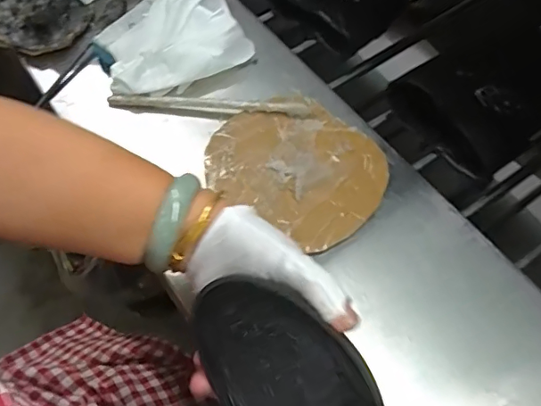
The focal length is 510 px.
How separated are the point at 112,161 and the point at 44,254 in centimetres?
99.6

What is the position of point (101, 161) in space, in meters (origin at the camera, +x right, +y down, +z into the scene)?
(-0.106, -0.026, 0.312)

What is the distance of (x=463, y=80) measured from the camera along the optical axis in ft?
1.72

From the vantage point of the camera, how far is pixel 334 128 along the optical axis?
0.49m

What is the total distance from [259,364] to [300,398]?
1.10 inches

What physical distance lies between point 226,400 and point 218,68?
13.37 inches

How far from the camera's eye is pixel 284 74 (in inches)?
21.59

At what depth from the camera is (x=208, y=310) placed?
277 millimetres

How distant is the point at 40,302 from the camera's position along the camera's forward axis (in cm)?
117.3

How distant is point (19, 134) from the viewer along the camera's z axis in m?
0.29

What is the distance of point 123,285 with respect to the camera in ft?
2.65

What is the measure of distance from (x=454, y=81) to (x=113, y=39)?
1.111 feet

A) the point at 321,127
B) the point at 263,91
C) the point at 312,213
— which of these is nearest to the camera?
the point at 312,213

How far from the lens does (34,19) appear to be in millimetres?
509

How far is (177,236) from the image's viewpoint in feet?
1.05

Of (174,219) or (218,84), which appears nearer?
(174,219)

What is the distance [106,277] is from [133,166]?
0.53 meters

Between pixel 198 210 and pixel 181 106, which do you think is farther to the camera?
pixel 181 106

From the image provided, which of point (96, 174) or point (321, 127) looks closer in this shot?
point (96, 174)

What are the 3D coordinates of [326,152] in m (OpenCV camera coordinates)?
(0.051, -0.047, 0.477)

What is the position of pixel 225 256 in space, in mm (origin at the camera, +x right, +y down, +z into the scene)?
(-27, 32, 307)

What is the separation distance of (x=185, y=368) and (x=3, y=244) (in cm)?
87.8

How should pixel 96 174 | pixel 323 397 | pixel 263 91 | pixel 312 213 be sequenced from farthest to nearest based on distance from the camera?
pixel 263 91 → pixel 312 213 → pixel 96 174 → pixel 323 397
